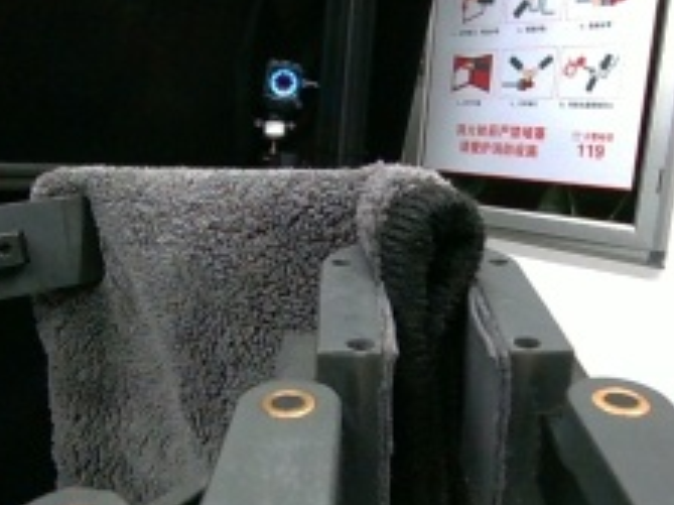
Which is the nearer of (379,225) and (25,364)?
(379,225)

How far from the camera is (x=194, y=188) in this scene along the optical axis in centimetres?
16.2

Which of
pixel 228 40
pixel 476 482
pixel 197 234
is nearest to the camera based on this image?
pixel 476 482

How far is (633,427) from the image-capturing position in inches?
2.62

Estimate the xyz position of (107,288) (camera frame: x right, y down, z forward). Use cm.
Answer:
(-6.3, 1.0, 18.1)

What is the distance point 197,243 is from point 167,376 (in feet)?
0.127

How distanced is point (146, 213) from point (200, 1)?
114.8 centimetres

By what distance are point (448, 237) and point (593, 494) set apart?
0.046 metres

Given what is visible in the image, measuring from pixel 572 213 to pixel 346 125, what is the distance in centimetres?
48.5

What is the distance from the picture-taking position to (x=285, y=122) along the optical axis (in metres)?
1.353

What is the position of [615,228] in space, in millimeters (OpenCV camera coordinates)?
(530, -46, 1232)

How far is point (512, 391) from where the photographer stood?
8.0cm

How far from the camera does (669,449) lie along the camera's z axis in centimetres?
6.3

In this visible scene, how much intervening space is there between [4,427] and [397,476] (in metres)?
1.247

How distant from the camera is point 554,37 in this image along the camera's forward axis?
1.282 meters

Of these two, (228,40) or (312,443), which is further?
(228,40)

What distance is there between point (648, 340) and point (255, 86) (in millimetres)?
910

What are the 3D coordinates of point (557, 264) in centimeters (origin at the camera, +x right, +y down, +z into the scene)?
(45.5, 2.5, 133.6)

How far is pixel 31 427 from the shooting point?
1.189m

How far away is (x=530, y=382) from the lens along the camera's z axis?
0.261 ft

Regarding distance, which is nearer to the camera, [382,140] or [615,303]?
[615,303]

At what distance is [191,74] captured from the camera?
122.6 centimetres

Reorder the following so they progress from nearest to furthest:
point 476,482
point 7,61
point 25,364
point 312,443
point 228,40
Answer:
point 312,443
point 476,482
point 7,61
point 25,364
point 228,40
